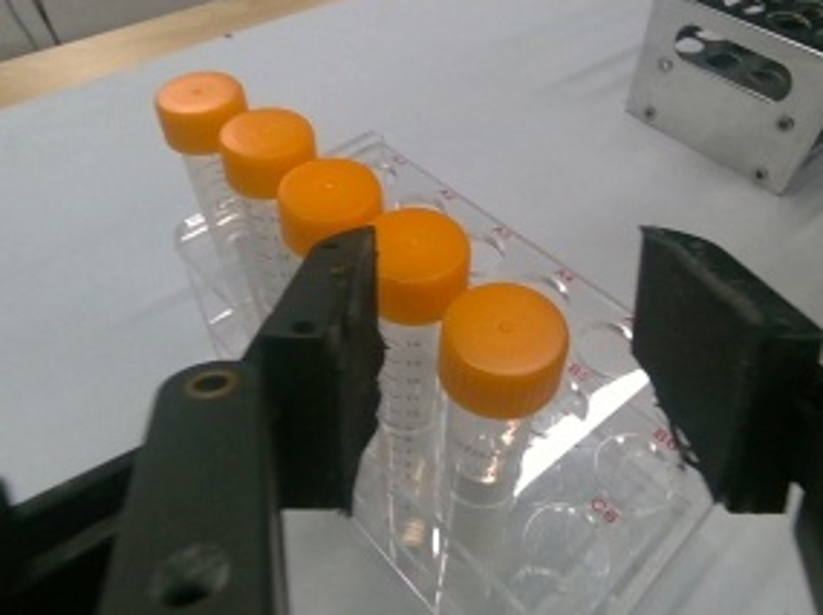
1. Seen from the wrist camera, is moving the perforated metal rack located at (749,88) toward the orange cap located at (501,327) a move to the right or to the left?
left
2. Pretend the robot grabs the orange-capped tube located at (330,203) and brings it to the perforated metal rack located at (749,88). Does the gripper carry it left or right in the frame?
right
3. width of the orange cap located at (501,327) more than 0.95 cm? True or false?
true
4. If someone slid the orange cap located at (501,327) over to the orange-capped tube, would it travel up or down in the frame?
up
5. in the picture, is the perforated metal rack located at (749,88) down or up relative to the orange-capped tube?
up
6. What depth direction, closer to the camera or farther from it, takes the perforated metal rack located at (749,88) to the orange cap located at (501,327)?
closer
